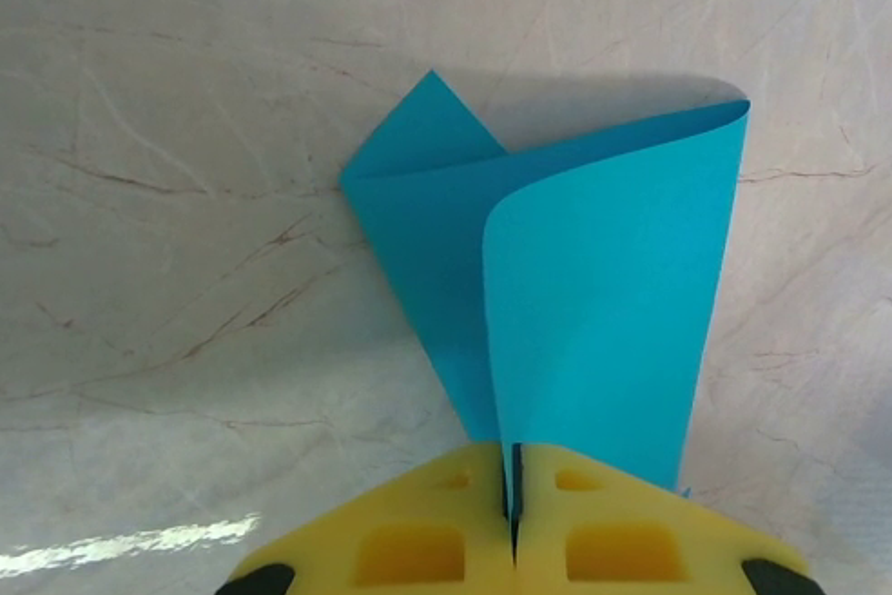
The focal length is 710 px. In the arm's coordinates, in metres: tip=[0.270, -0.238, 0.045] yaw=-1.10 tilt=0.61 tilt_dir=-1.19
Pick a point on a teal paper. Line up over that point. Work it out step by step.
Teal paper: pixel (552, 271)
Going straight down, the gripper lands at: (411, 366)
Error right in the image: about 0.025 m
Error up in the image: about 0.011 m
Image right, in the arm's axes = (cos(yaw), sin(yaw)) = (cos(-1.10), sin(-1.10)) = (0.454, -0.891)
Image up, in the arm's axes = (-sin(yaw), cos(yaw)) = (0.891, 0.454)
Move = error right * image right + error up * image up = 0.025 * (0.454, -0.891) + 0.011 * (0.891, 0.454) = (0.021, -0.017) m
Goal = tip + move = (0.270, -0.238) + (0.021, -0.017) = (0.291, -0.255) m
Length of the move = sqrt(0.021^2 + (-0.017)^2) = 0.027 m
Lined up to begin with (within 0.02 m)? 0.027 >= 0.02, so no
